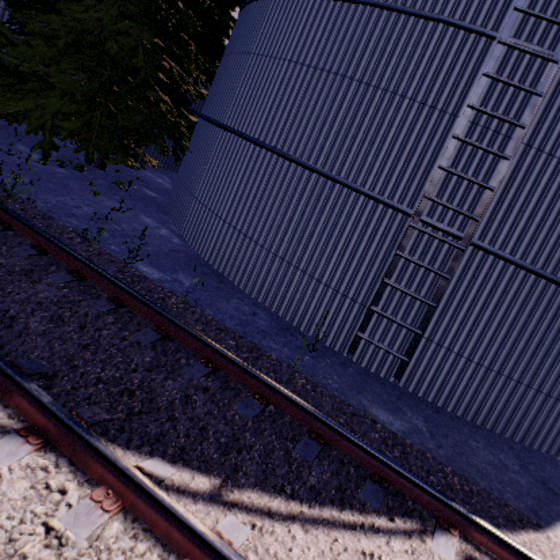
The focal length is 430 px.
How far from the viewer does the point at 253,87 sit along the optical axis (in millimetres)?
9357

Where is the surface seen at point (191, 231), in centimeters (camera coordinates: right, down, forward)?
(-200, -116, 1047)

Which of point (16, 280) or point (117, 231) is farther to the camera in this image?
point (117, 231)

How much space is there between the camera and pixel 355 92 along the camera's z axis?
7468mm

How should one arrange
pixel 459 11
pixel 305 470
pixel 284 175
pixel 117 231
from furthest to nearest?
pixel 117 231, pixel 284 175, pixel 459 11, pixel 305 470

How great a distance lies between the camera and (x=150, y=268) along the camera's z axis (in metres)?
8.13

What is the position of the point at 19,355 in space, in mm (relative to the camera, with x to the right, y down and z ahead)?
(-2353, 666, 4443)

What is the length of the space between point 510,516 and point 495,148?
5148 millimetres

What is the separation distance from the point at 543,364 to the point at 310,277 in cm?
427

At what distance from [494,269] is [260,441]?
15.2ft

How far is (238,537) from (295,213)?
579 centimetres

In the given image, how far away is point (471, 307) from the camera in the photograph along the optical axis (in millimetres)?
6908

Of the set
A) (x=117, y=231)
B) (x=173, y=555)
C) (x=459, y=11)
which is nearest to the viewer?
(x=173, y=555)

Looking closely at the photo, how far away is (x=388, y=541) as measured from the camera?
389 cm

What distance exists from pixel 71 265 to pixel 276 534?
4.62m

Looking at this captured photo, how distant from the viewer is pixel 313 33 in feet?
26.7

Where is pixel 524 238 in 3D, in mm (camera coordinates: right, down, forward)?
(3946, -666, 6475)

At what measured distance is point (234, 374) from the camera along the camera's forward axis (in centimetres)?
538

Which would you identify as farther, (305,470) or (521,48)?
(521,48)

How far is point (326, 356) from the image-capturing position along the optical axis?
24.6ft

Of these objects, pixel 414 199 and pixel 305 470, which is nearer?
pixel 305 470

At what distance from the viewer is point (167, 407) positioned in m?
4.51

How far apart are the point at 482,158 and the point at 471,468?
463cm
